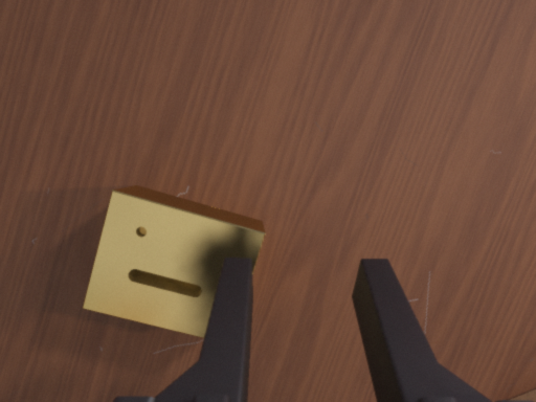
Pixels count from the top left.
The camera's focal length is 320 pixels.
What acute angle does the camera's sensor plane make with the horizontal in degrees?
8
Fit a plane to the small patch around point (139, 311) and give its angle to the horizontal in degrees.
0
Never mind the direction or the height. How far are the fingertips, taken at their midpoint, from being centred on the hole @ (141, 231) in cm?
5.9
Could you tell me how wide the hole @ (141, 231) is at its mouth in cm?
0.4
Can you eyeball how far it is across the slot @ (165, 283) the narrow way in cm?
0.5
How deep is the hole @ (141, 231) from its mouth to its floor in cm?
0.4
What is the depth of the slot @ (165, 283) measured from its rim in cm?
0.8
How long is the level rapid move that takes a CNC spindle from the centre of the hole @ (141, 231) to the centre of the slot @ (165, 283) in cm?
2.3
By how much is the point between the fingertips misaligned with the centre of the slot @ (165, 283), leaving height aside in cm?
5.1
